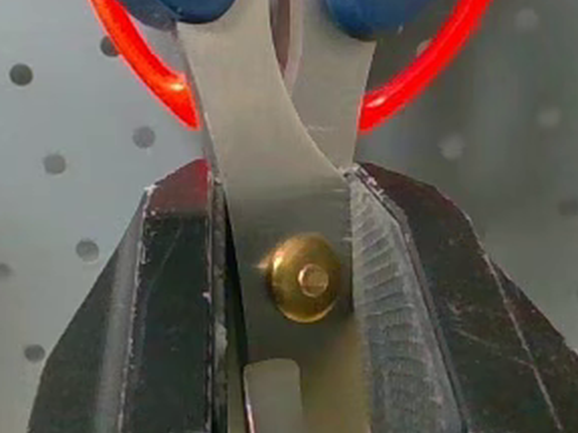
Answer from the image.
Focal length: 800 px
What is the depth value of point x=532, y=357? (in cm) 7.0
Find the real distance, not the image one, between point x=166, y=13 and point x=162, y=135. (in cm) 12.0
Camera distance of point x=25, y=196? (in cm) 20.5
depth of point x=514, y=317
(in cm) 7.3
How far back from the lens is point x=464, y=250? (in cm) 7.9
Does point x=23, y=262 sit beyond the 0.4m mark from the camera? no
